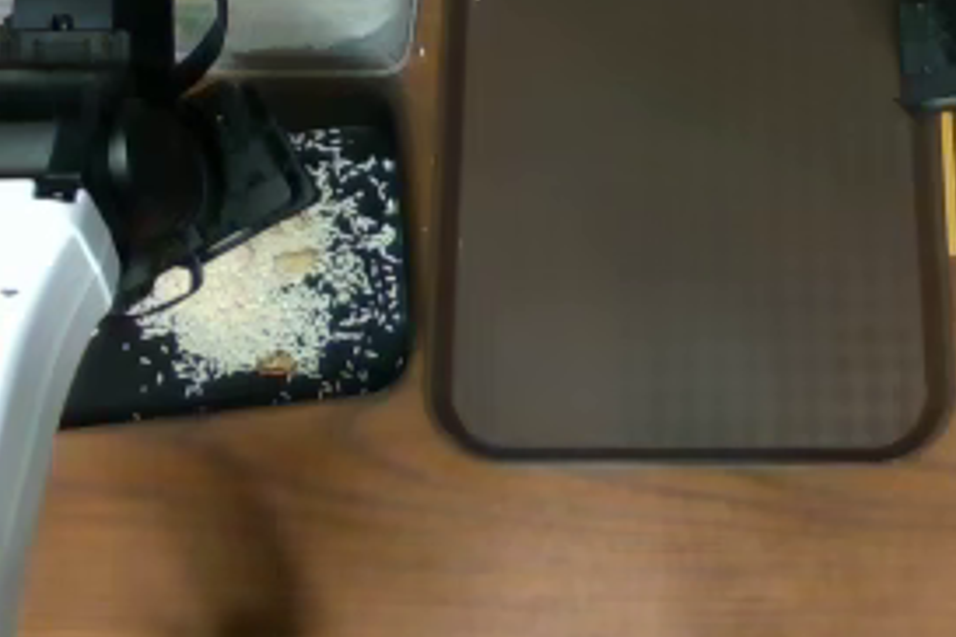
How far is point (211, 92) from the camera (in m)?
0.719
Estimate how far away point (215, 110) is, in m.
0.718
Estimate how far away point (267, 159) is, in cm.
71.5
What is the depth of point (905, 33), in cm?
81.3
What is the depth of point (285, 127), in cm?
73.7
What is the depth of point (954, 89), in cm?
80.3
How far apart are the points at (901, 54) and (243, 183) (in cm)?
33.2
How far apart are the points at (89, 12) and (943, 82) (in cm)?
41.7
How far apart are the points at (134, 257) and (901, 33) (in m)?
0.389
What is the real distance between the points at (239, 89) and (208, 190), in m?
0.056
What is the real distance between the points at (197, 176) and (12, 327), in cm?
19.1
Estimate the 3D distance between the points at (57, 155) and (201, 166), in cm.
15.5
